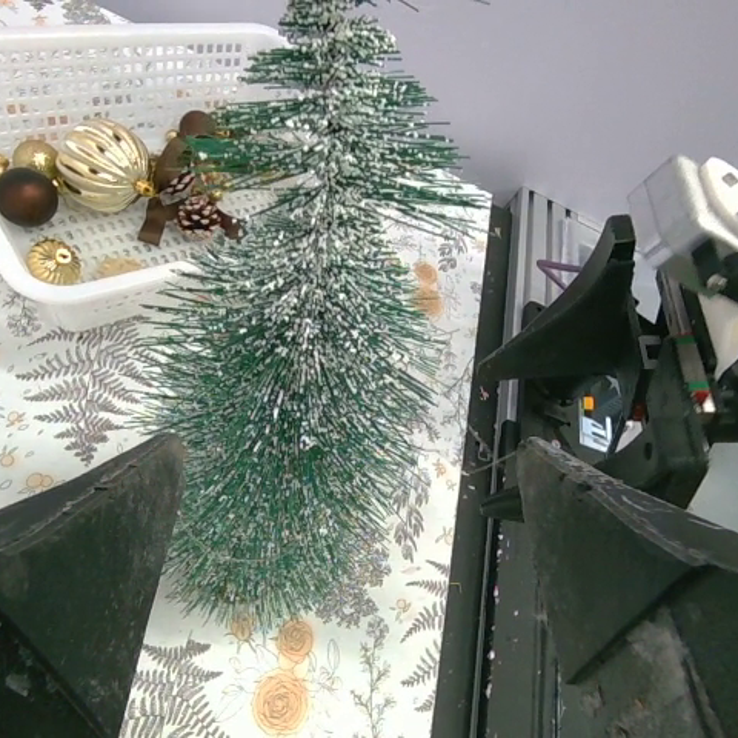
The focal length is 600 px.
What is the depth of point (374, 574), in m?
0.473
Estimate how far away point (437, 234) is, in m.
0.708
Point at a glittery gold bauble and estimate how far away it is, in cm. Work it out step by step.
Position in the image: (36, 154)
Edge pixels: (15, 149), (54, 163)
Size in the image = √((54 - 15)² + (163 - 149)²) = 41 px
True size ≈ 3.3 cm
Depth = focal length · true size / size in the image = 600 · 3.3 / 41 = 48.3 cm
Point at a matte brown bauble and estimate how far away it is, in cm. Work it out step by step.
Position in the image: (25, 196)
Edge pixels: (25, 168), (25, 226)
Size in the image = 226 - 168 = 58 px
True size ≈ 4.6 cm
Depth = focal length · true size / size in the image = 600 · 4.6 / 58 = 47.6 cm
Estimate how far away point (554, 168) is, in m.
0.792
